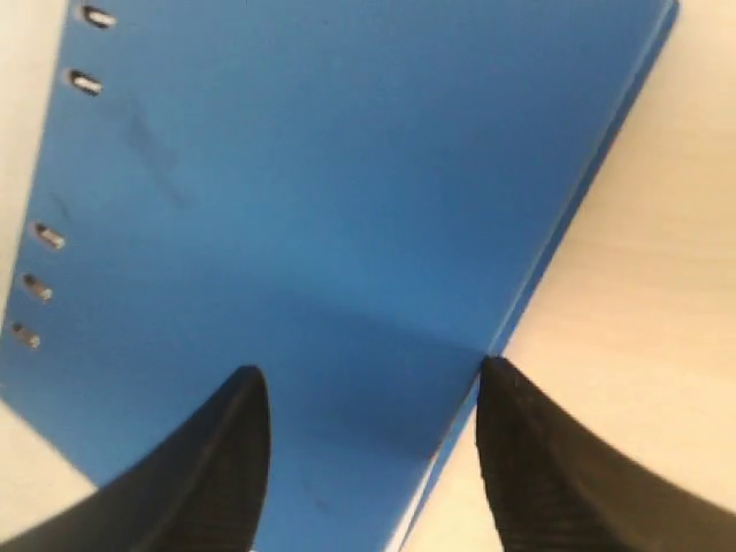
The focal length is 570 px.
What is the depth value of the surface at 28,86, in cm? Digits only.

21.6

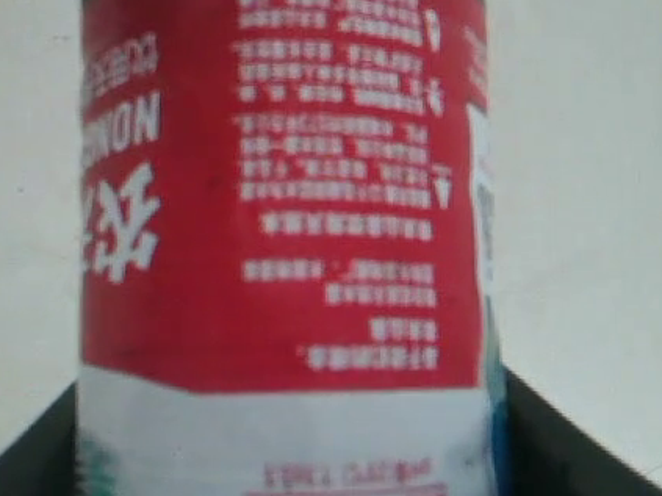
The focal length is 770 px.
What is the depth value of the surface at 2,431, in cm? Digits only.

27.9

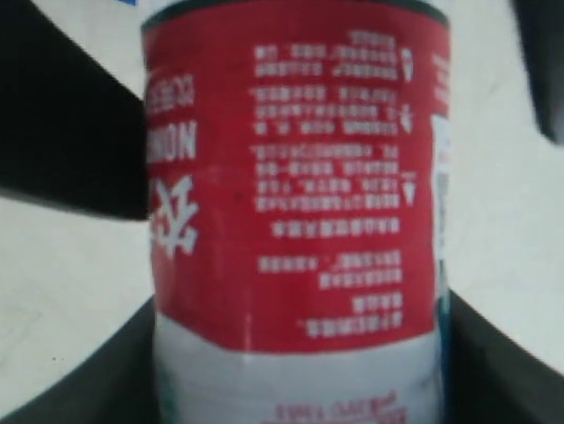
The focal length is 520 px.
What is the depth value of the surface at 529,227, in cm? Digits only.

34.4

